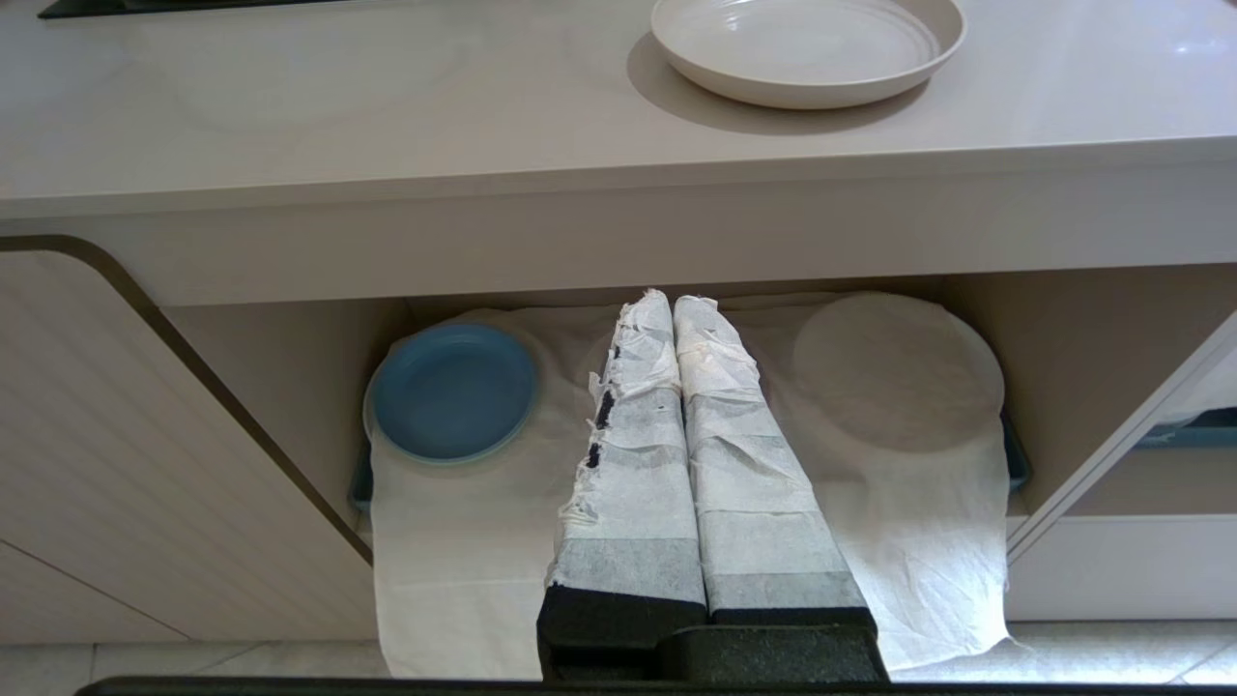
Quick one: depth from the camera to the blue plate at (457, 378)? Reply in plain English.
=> Depth: 805 millimetres.
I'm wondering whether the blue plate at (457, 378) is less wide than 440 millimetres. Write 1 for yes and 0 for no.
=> 1
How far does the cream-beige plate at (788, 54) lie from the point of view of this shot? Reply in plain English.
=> It's roughly 431 millimetres from the lens.
